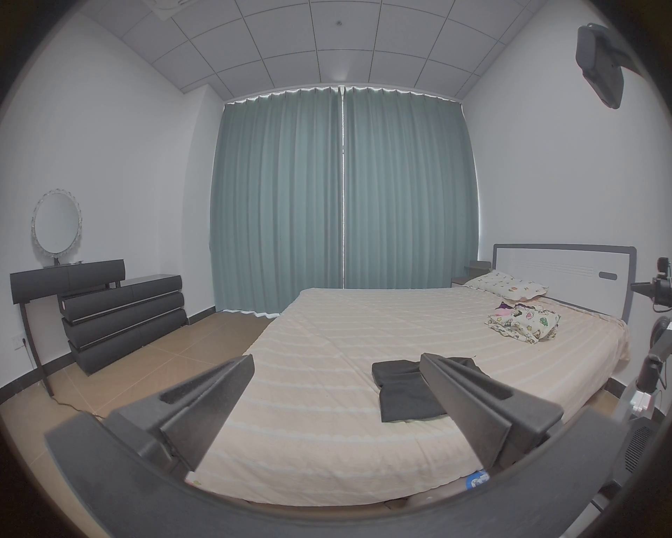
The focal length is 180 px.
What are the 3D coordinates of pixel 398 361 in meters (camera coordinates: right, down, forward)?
(0.193, 0.280, 0.498)

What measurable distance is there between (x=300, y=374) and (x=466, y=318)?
0.894m

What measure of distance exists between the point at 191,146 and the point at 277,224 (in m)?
1.378

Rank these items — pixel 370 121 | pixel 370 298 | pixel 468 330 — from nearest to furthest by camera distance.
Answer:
1. pixel 468 330
2. pixel 370 298
3. pixel 370 121

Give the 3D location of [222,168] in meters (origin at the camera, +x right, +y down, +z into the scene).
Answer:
(-1.420, -1.270, 1.897)

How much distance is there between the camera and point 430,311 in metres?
1.003

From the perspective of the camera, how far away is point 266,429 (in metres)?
0.273

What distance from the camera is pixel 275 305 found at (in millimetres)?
2094

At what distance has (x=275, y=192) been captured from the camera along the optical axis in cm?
192.3

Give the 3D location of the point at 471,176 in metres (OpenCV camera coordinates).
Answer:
(1.723, -1.164, 1.782)

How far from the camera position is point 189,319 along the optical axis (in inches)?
64.37

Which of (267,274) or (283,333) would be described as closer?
(283,333)

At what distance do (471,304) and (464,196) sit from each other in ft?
4.970

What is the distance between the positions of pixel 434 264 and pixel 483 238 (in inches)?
28.12

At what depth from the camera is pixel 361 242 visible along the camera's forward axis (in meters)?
1.946

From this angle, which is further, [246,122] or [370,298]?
[246,122]

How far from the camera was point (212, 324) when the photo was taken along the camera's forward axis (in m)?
1.753

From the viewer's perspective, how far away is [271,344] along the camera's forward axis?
25.06 inches

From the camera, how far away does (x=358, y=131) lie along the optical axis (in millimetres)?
1794

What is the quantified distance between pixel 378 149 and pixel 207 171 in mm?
2079

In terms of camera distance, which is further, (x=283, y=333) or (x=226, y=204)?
(x=226, y=204)

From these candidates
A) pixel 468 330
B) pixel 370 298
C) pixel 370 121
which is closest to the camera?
pixel 468 330

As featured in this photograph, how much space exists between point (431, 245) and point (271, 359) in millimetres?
1988
